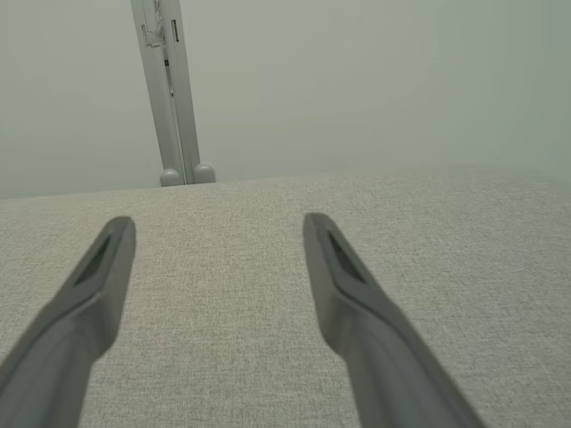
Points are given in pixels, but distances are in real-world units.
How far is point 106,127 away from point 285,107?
0.281 metres

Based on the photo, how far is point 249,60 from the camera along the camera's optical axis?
2.038 feet

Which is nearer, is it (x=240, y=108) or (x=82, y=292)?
(x=82, y=292)

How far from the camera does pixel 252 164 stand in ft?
2.321

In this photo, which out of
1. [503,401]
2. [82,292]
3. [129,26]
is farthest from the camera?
[129,26]

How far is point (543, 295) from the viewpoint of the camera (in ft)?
1.005

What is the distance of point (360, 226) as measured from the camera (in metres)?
0.370

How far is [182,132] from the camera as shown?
648mm

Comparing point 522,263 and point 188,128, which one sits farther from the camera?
point 188,128

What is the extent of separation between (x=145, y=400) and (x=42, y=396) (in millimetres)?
179

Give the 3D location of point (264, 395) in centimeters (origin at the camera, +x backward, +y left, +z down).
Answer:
(-23.1, 1.2, 9.6)

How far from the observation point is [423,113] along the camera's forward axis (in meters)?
0.704

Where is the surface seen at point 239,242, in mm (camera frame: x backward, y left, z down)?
(-343, 37, 23)

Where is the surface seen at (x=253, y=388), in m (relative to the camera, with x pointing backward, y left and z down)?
(-0.234, 0.018, 0.094)

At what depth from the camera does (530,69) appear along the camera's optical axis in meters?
0.692

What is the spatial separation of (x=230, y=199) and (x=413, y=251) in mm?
164

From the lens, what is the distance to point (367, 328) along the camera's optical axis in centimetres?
8.2

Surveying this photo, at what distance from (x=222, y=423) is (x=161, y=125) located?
0.508 meters

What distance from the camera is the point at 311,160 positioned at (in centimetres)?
71.9

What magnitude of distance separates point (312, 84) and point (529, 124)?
0.350 metres

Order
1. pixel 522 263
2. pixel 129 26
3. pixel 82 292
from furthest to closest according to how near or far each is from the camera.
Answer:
pixel 129 26 > pixel 522 263 > pixel 82 292

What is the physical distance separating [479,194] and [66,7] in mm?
559
